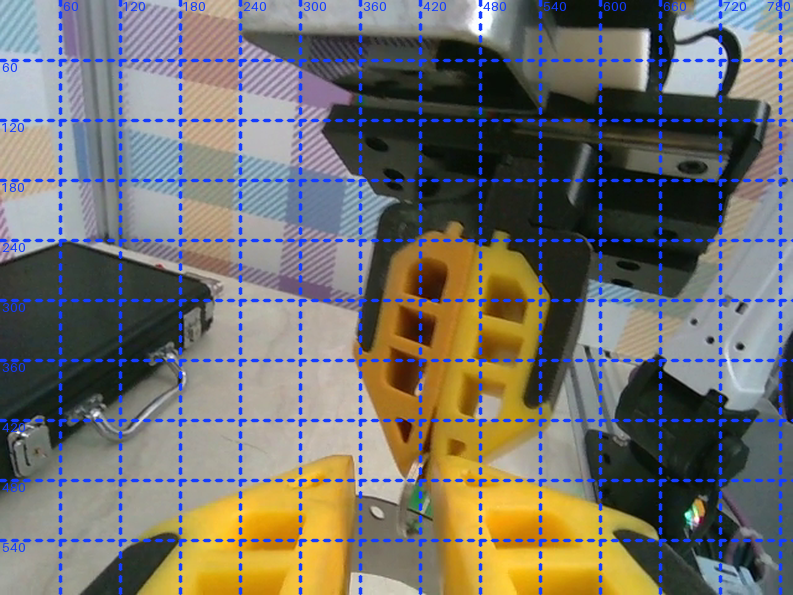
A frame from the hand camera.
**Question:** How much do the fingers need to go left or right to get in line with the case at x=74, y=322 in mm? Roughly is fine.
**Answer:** My estimate is 284 millimeters to the left.

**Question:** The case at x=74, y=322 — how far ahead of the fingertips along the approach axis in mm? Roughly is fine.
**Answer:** Looks like 314 millimeters.

